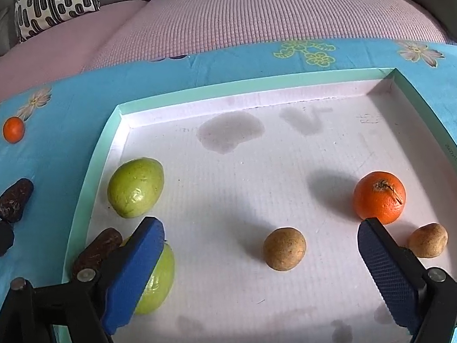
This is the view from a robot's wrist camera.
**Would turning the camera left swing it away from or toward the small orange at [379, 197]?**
away from

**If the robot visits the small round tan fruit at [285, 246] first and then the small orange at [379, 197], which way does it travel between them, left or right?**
right

